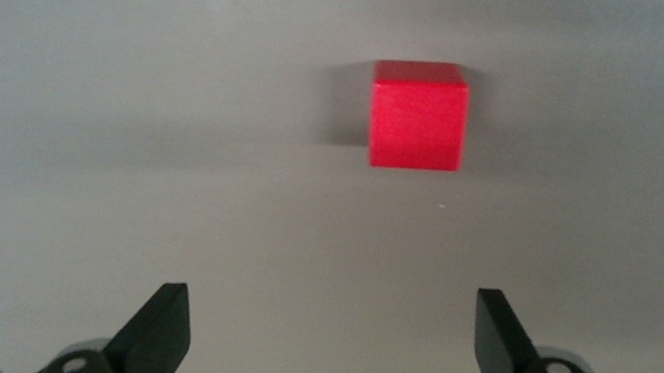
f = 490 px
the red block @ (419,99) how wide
0.050 m
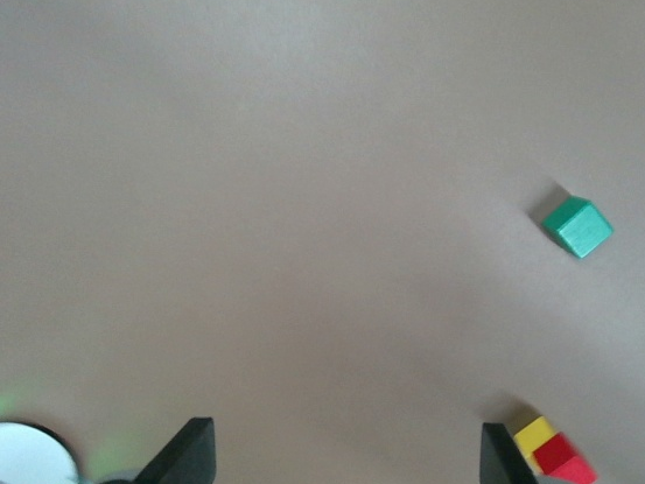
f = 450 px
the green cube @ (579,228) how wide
0.053 m
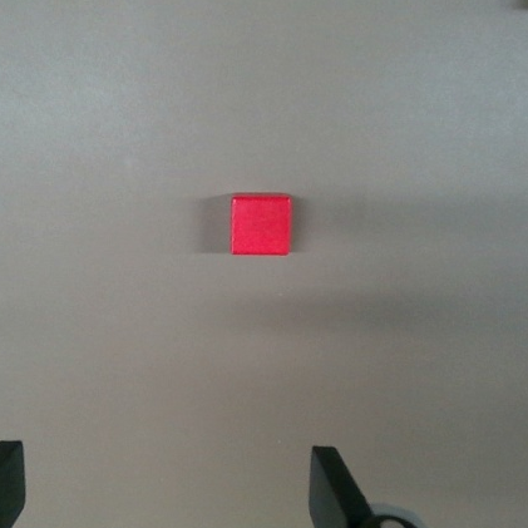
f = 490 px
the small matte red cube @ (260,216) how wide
0.050 m
